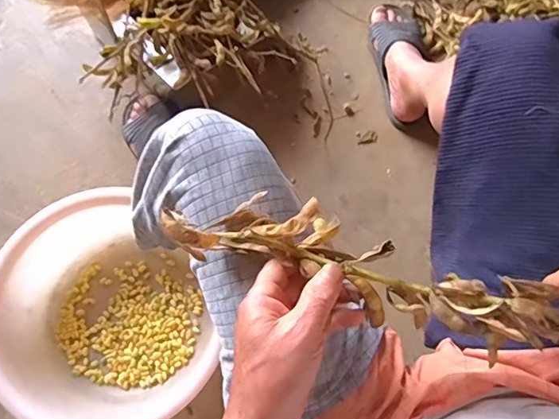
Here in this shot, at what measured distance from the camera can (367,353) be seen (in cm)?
42.7

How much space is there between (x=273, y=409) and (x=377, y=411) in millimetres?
142

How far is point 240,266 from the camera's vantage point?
1.314ft

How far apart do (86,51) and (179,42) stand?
0.850ft

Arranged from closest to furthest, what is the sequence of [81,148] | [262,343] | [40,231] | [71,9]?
[262,343], [40,231], [71,9], [81,148]

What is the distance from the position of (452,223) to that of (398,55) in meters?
0.448

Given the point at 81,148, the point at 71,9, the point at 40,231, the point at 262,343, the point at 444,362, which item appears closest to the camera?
the point at 262,343

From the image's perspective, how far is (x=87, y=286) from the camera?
0.844m

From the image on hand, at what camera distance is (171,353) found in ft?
2.605

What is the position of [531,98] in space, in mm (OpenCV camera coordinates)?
(229, -100, 420)

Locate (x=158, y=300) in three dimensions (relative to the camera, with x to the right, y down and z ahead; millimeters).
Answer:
(-202, 158, 825)

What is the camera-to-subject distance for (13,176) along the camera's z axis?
922mm

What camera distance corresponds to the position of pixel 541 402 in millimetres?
375

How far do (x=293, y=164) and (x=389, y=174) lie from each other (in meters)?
0.178

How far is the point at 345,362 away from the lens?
409mm

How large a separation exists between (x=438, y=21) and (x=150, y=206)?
0.744 meters

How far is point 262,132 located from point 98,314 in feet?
1.417

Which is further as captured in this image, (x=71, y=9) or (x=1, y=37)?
(x=1, y=37)

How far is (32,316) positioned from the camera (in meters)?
0.786

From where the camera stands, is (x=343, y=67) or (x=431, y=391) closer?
(x=431, y=391)

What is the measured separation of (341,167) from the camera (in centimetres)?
88.3

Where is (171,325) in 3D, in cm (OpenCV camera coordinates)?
(-17.8, 19.7, 80.9)

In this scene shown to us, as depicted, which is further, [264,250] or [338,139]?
[338,139]
